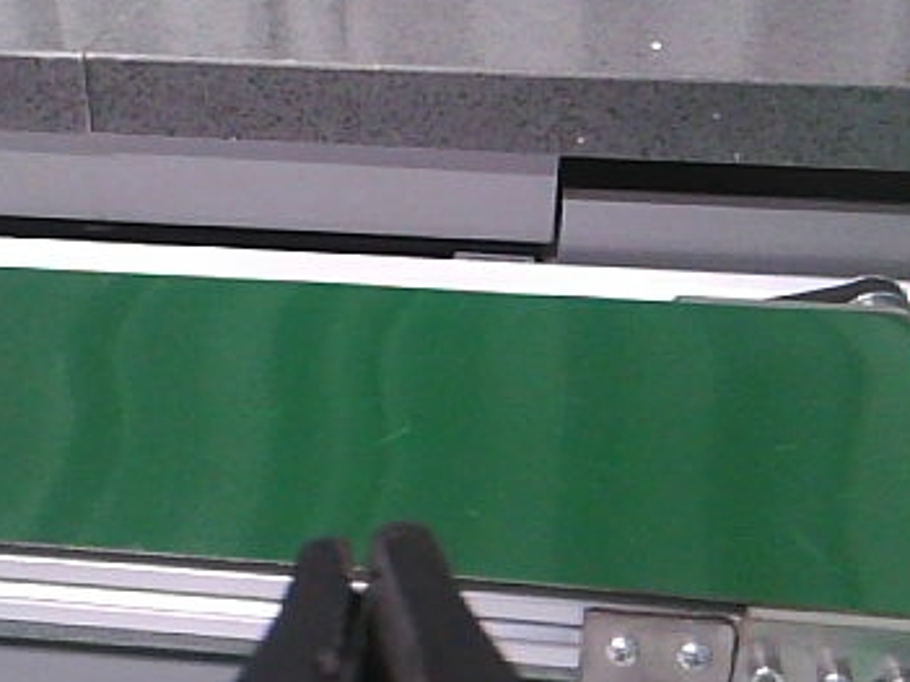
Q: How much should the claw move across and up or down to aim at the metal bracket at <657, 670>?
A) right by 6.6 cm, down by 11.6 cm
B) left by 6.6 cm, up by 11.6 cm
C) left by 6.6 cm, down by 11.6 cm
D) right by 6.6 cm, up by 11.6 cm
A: A
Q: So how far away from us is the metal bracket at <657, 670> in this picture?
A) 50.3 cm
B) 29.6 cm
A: B
